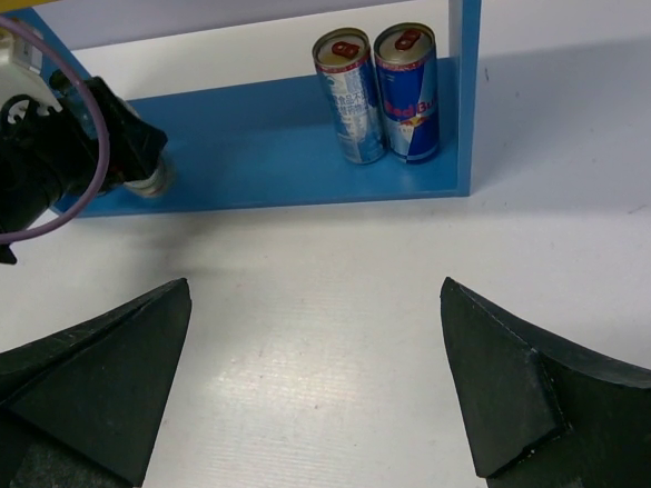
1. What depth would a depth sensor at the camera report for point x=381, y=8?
Approx. 24.3 in.
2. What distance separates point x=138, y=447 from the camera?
Approx. 4.4 in.
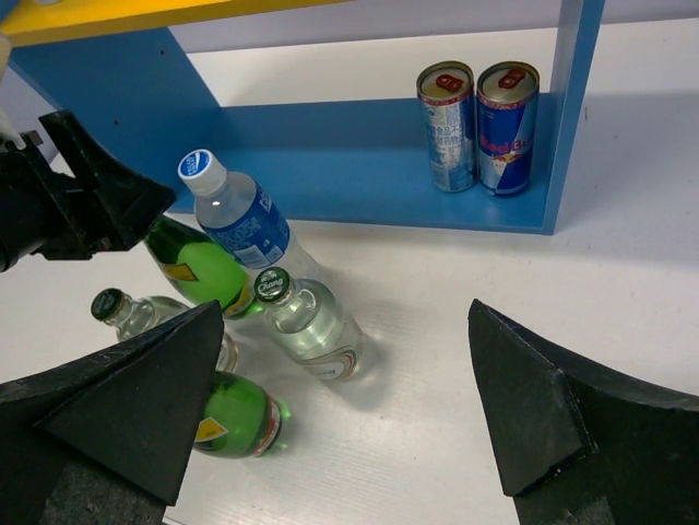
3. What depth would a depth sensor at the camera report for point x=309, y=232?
Approx. 20.8 in.
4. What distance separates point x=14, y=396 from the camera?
Approx. 2.7 in.
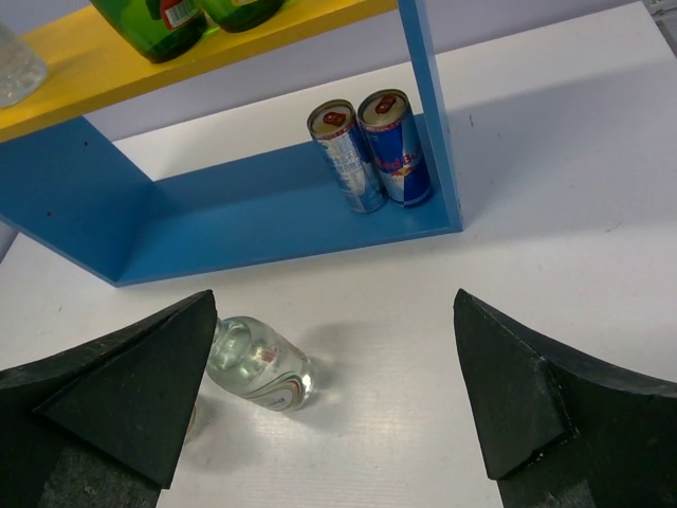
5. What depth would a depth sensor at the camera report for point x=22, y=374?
Approx. 3.0 in.
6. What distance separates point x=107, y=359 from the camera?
Approx. 3.4 in.
